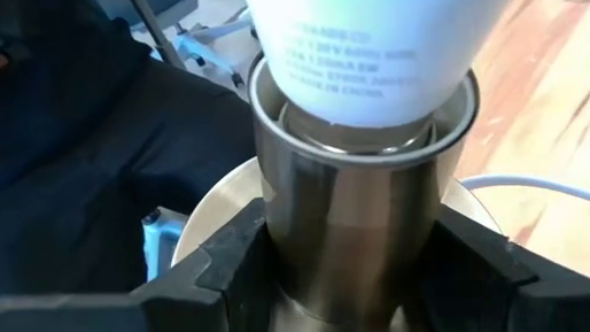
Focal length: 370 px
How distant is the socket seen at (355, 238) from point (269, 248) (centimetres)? Approximately 3.2 cm.
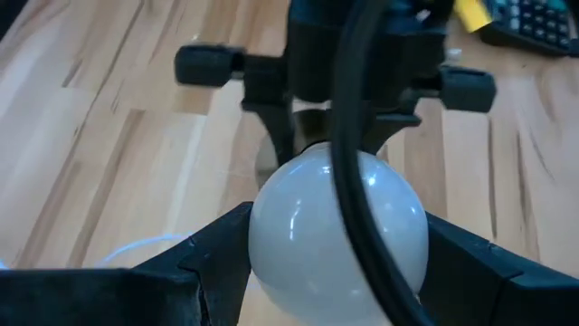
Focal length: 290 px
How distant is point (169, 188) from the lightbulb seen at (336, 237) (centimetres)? Approximately 25.4 cm.
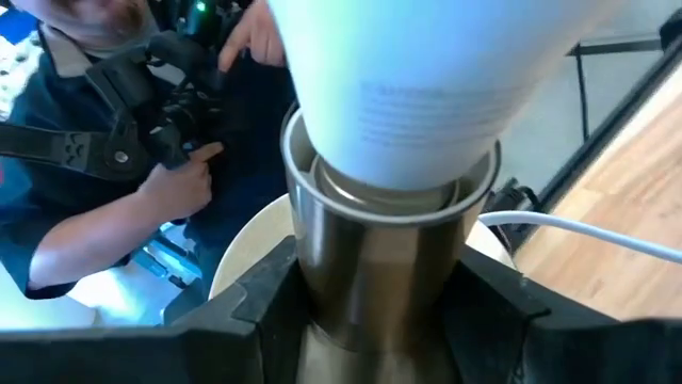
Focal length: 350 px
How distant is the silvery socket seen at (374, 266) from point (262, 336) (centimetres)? Approximately 2.3 cm.
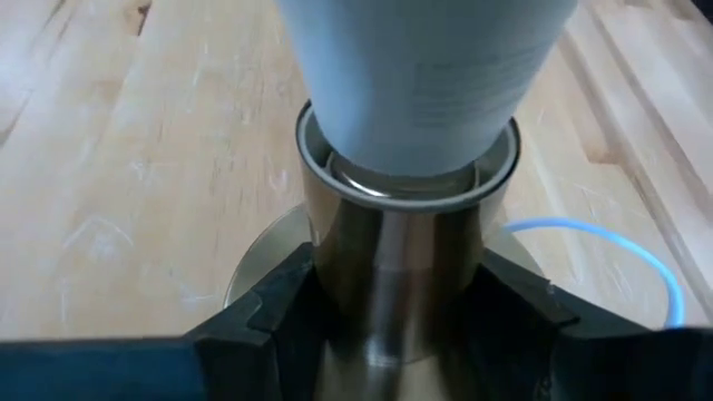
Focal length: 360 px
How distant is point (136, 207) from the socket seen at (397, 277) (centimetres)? Approximately 16.4 cm.
